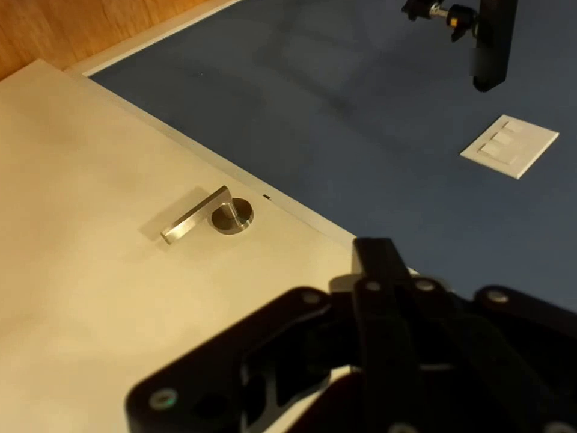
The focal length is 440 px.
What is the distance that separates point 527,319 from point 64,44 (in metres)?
1.37

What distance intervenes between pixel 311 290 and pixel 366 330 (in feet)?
0.08

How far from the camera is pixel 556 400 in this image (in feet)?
0.25

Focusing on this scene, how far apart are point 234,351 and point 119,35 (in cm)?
140.6

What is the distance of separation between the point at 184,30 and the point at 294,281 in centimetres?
100.5

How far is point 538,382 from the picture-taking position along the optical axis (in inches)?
3.15

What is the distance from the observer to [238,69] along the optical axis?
3.902 ft

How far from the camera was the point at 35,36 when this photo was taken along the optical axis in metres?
1.15

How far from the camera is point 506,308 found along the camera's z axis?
114mm

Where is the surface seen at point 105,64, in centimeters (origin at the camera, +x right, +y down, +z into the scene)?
(-51.7, -42.9, 125.5)

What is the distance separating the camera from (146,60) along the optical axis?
1.26 meters

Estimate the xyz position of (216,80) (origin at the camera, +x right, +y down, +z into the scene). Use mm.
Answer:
(-190, -356, 1163)

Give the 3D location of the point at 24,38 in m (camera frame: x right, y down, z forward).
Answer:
(-0.671, -0.452, 1.131)

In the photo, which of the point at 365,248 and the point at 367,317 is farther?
the point at 365,248

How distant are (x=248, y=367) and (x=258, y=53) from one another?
1234 mm

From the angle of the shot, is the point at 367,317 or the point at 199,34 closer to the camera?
the point at 367,317

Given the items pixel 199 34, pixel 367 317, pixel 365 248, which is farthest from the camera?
pixel 199 34

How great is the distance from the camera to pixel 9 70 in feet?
3.74

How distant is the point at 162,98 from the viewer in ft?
3.73

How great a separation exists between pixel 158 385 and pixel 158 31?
143.1cm

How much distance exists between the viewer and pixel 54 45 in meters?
1.19

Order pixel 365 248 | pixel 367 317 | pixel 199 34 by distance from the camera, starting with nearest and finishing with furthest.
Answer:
pixel 367 317, pixel 365 248, pixel 199 34
